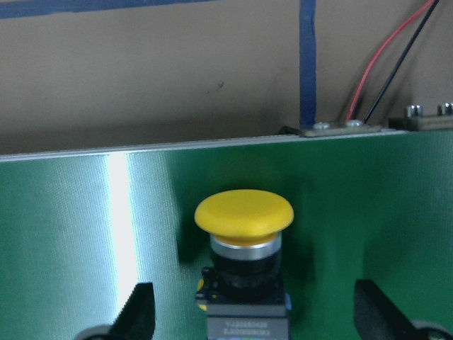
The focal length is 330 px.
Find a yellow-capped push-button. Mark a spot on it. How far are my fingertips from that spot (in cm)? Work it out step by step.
Where the fingertips would meet: at (252, 288), depth: about 16.0 cm
Yellow-capped push-button: at (245, 217), depth: about 12.9 cm
Forward = object depth - fingertip depth = 12.9 - 16.0 = -3.1 cm
Right of the fingertips: about -0.5 cm
Down from the fingertips: about -3.9 cm
Total distance = sqrt(forward^2 + right^2 + down^2) = sqrt((-3.1)^2 + (-0.5)^2 + (-3.9)^2) = 5.0 cm
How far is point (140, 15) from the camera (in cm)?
21.1
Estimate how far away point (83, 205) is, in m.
0.159
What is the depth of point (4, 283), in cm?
16.9
